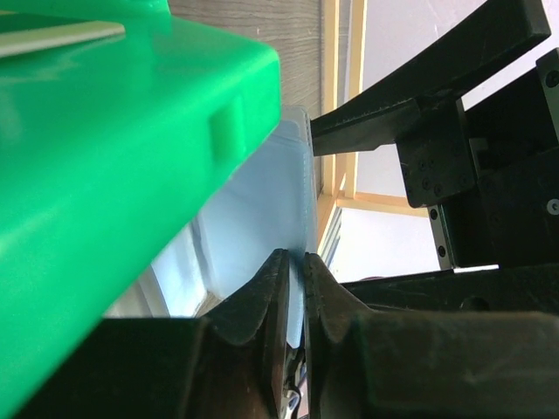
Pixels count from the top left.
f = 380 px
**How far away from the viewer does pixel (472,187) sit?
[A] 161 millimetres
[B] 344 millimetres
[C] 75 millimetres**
[A]

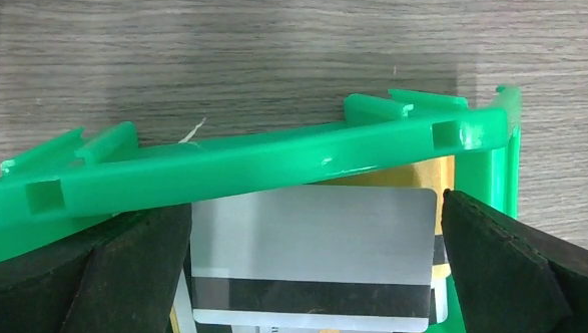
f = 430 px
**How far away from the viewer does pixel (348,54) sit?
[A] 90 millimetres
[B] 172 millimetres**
[B]

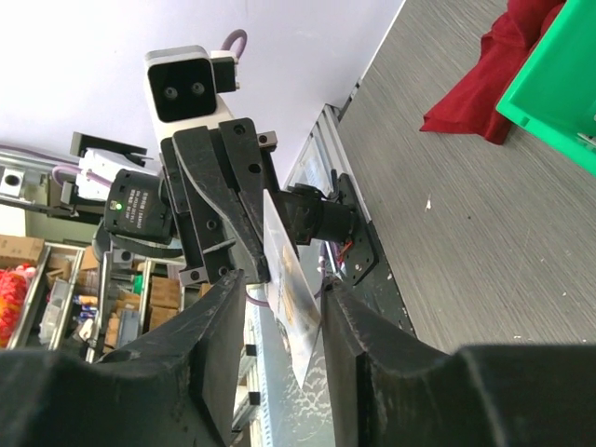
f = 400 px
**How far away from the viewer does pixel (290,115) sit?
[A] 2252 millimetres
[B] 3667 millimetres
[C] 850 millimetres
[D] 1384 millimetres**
[C]

